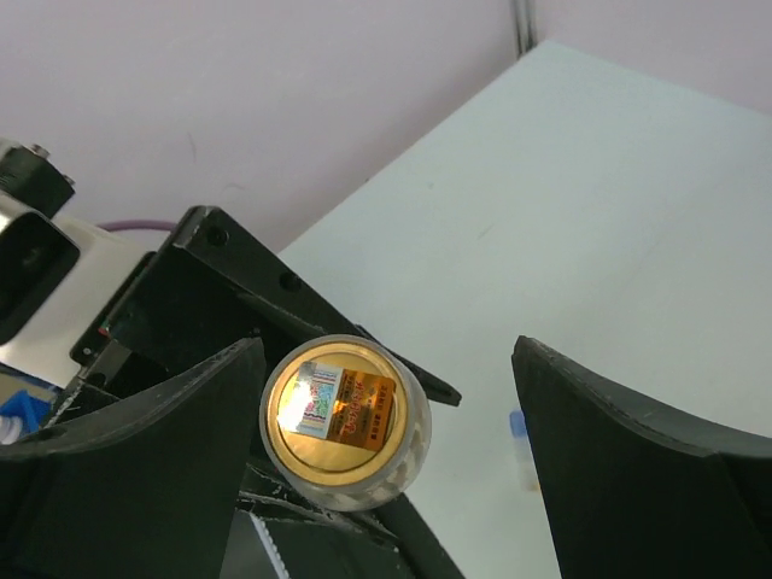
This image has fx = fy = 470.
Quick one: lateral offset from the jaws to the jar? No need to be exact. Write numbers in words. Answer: Left: one centimetre
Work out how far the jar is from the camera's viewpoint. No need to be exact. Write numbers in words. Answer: Twelve centimetres
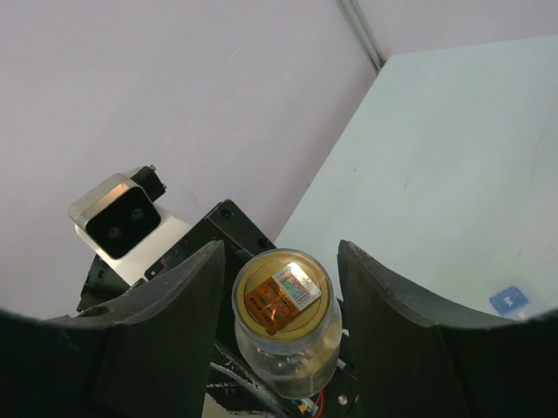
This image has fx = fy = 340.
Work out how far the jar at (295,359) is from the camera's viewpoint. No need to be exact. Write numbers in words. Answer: Fourteen centimetres
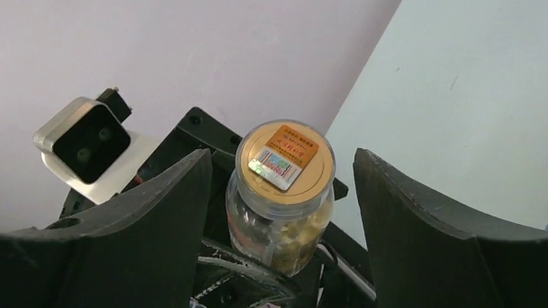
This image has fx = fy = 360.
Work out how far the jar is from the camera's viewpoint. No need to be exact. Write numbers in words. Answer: Thirteen centimetres
